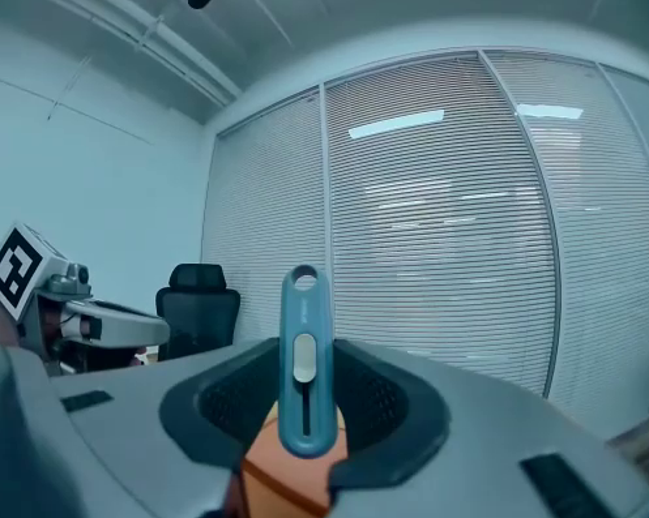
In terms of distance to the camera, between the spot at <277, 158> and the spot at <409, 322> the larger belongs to the spot at <277, 158>.
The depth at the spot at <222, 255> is 1.4 m.
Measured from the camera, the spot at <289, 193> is 1.2 m away.
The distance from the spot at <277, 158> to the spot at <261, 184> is 0.2 m.
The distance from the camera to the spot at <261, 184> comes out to 1.3 m.
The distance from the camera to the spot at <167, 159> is 1.3 m.
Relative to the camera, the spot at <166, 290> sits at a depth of 1.0 m.
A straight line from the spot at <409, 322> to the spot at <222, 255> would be 1.3 m long.
